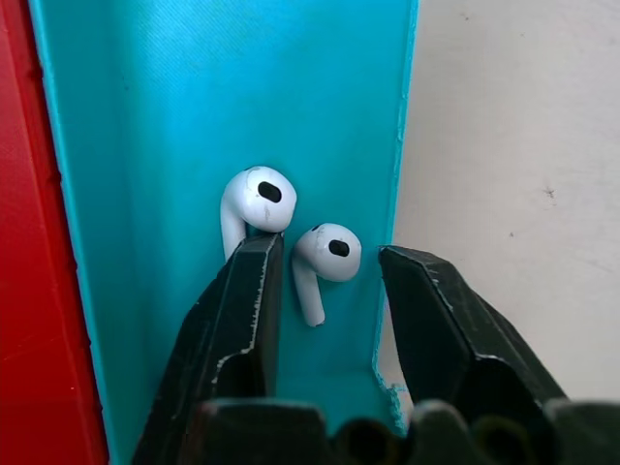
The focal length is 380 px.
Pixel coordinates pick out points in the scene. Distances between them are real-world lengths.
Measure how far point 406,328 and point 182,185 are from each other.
0.063 meters
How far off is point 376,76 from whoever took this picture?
0.093 meters
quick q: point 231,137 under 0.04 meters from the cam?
no
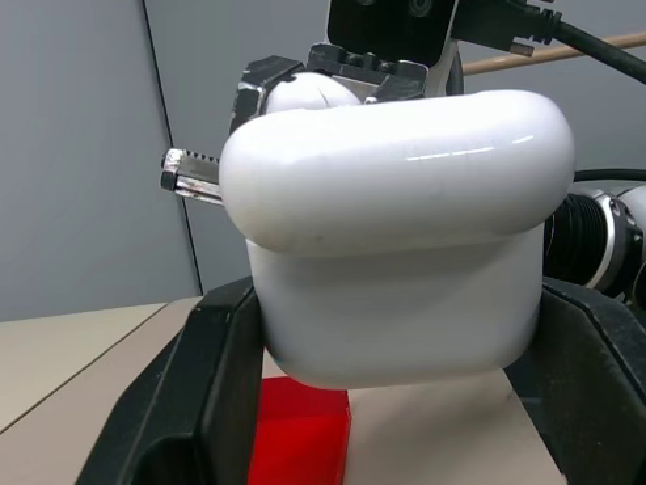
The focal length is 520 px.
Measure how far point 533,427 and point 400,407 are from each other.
0.085 meters
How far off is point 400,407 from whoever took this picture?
0.334 meters
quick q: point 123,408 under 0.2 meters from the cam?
yes
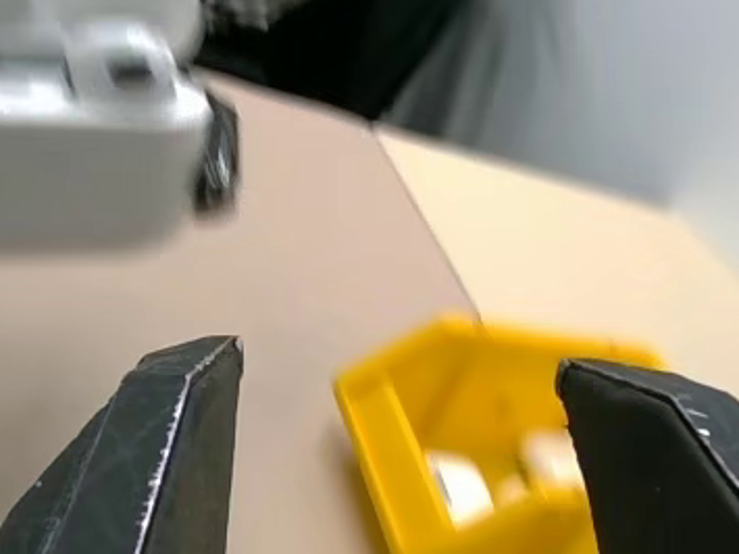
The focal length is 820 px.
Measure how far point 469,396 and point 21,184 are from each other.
0.299 meters
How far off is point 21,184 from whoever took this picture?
0.132 meters
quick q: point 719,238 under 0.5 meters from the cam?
no
